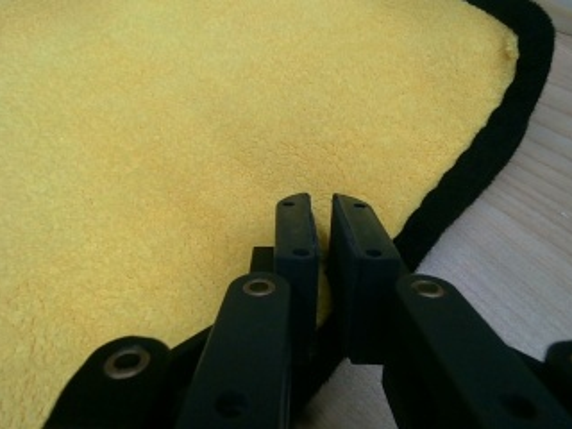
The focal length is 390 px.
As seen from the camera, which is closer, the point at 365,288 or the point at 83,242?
the point at 365,288

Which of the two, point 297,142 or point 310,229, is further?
point 297,142

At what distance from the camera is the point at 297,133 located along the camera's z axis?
11.8 centimetres

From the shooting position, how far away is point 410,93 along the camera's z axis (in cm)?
14.3

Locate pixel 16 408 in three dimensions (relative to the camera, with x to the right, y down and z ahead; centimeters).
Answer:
(-5.5, 4.0, 7.9)

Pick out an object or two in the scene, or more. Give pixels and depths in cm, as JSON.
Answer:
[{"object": "hem", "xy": [483, 170], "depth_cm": 12.8}]

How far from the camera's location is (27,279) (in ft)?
0.31

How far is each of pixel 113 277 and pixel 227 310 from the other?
4.5 cm

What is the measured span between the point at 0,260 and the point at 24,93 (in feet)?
0.22

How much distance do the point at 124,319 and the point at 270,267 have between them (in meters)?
0.04

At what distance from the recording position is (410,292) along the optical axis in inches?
2.62

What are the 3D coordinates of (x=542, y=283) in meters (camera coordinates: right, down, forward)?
(0.075, 0.020, 0.112)

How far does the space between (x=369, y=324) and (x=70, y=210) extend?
82 millimetres

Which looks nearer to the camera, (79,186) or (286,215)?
(286,215)

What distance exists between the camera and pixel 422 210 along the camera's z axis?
122mm

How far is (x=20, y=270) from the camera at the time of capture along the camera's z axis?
0.09 meters

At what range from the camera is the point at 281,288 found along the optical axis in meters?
0.07

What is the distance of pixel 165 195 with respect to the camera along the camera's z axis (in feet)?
0.34
